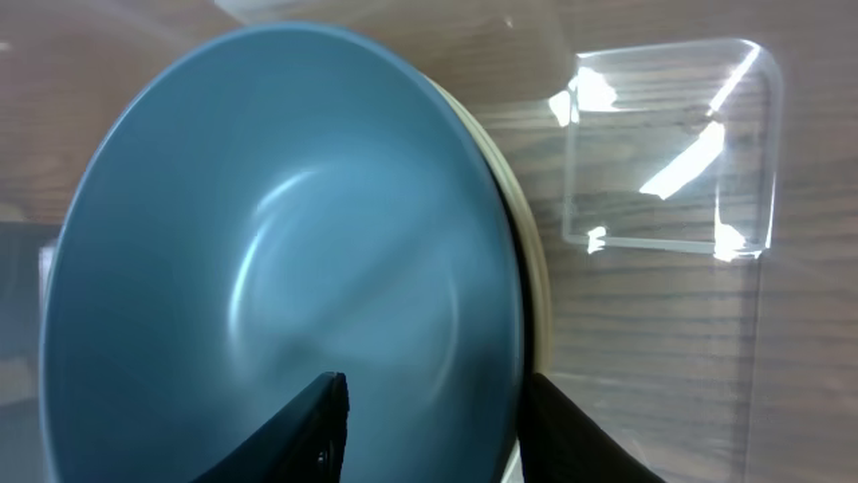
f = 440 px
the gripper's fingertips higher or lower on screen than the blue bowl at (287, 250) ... lower
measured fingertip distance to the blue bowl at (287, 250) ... 11 cm
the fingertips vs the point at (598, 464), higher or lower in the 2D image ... higher
